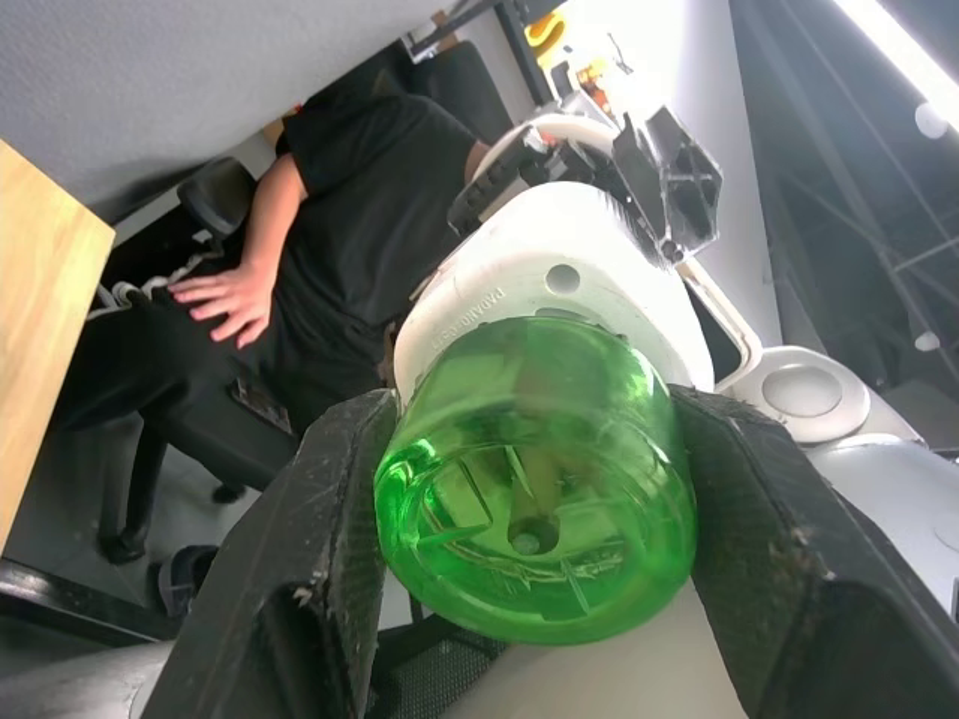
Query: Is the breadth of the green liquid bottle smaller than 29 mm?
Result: no
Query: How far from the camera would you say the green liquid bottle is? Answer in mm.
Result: 77 mm.
